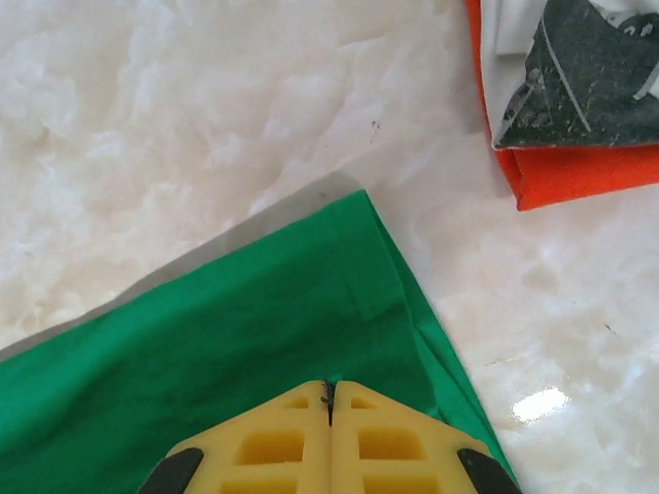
How far from the camera would you say pixel column 546, row 135 is (mm)? Leave out the unit.
Answer: 138
Estimate the distance between the camera and pixel column 522, row 289. Give it in mm. Leave out the unit.
Answer: 174
Measure how far pixel column 512, row 206 and pixel column 546, row 135 are from each other. Give it in mm. Leave out the unit.
Answer: 41
What is the depth value of pixel column 595, row 339 (mm)? Leave out the unit.
Answer: 171
What's the distance from my viewpoint to pixel column 528, row 38 (mm)? Leave out the unit.
Answer: 138
How far off is pixel column 305, row 369 from whoever took this picture (mm)? Leave out the unit.
Answer: 188
